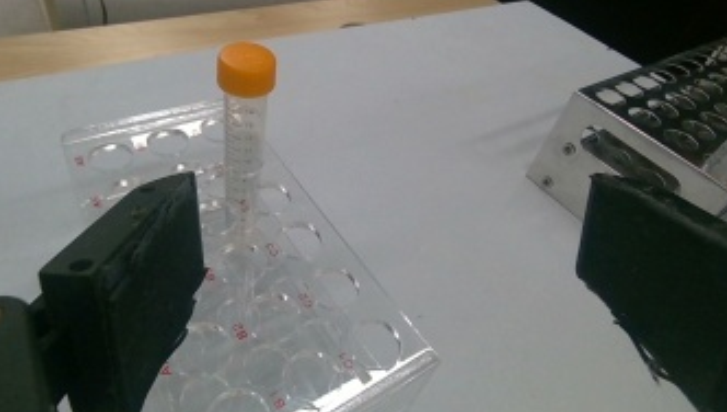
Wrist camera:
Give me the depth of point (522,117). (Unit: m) Around 0.407 meters.
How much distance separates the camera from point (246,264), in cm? I'd say 16.9 centimeters.
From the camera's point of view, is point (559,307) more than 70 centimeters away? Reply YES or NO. NO
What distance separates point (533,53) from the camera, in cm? Roughly 49.9 centimeters from the viewpoint.
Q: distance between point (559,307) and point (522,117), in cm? About 19.0 centimeters apart.
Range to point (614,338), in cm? It's 26.5 centimeters away.
